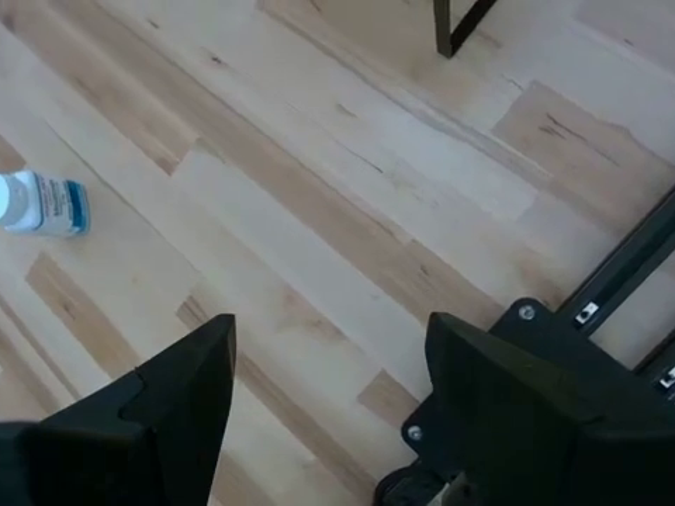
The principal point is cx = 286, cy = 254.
Taking the point where the gripper's fingers meet when closed as the origin, give the x, y, z location of the white-capped cylindrical medicine bottle in meters along the camera axes, x right, y down, z forward.
Answer:
(-0.223, -0.063, 0.254)
